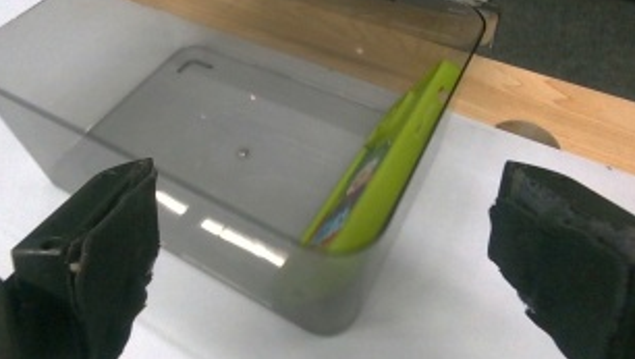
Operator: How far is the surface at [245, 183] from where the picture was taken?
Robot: 292 millimeters
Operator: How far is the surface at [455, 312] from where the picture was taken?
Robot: 248 millimeters
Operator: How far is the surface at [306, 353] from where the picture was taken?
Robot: 232 millimeters
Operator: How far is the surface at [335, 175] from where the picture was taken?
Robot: 298 millimeters
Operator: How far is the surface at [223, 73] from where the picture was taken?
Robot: 353 millimeters
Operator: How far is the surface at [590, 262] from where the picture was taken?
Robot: 74 millimeters
